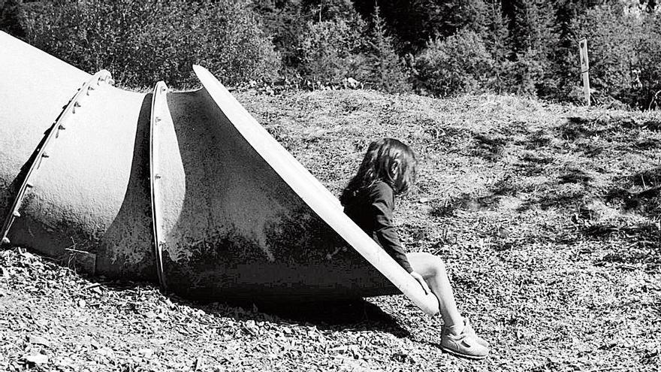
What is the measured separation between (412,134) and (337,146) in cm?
92

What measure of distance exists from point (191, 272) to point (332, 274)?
791 mm

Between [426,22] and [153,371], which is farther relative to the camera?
[426,22]

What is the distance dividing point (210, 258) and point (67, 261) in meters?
0.82

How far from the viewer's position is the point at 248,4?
5022 centimetres

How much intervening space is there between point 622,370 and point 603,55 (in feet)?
152

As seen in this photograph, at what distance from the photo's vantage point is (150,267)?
436cm

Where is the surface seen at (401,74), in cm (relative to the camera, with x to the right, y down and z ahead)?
(484, -758, 5238)

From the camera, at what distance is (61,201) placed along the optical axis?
4.26 meters

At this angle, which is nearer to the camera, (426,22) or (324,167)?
(324,167)

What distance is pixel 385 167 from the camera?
4.39m

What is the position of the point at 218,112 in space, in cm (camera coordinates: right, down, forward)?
(-65, -43, 446)

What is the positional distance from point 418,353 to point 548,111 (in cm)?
626

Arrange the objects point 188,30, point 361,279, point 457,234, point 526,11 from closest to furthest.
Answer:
point 361,279, point 457,234, point 188,30, point 526,11

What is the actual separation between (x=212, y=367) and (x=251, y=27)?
133ft

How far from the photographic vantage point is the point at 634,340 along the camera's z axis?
191 inches

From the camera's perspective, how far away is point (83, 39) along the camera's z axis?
33.2 metres

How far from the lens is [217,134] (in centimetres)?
444

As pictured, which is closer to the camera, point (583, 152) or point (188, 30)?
point (583, 152)

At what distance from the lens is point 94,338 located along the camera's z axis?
3760 millimetres

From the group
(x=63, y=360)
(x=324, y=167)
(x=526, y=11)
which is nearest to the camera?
(x=63, y=360)

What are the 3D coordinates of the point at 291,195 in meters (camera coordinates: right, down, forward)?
(-0.21, 0.05, 4.21)

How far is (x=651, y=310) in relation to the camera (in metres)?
5.27
